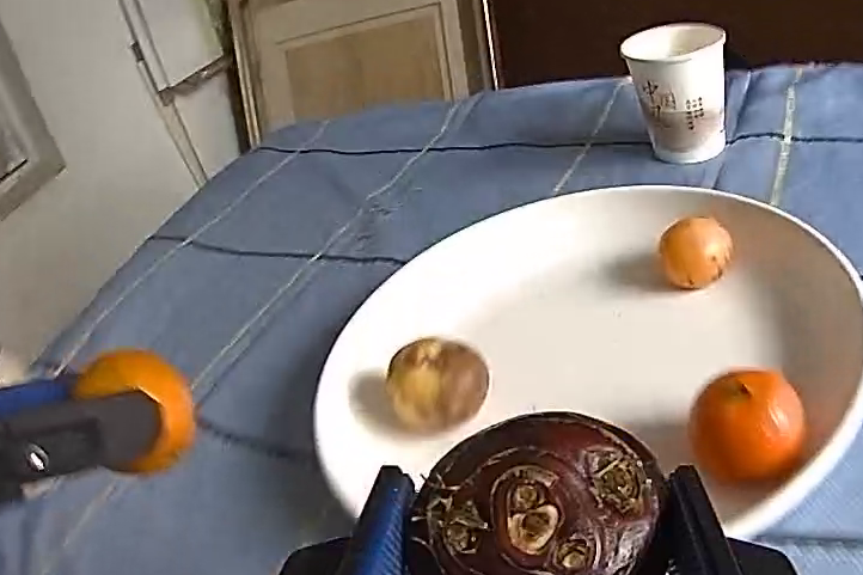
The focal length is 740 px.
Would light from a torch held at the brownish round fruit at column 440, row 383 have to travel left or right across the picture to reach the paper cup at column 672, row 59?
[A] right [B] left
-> A
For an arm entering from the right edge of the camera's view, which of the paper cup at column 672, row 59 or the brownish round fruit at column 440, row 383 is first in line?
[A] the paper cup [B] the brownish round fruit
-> A
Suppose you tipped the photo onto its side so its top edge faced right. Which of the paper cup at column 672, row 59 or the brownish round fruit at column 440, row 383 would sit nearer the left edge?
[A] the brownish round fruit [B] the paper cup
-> A
